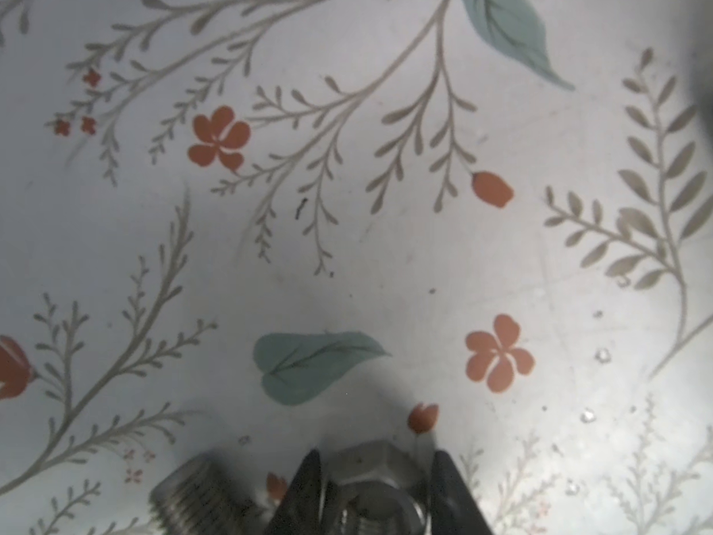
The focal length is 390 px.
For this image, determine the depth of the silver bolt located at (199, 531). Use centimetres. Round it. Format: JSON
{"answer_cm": 9}
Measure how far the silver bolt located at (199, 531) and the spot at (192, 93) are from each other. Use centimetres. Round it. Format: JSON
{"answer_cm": 9}
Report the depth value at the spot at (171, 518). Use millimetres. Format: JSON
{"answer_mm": 92}
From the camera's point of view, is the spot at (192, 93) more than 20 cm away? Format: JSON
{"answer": false}
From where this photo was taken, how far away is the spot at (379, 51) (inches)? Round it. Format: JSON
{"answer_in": 3}
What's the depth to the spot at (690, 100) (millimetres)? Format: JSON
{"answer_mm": 79}
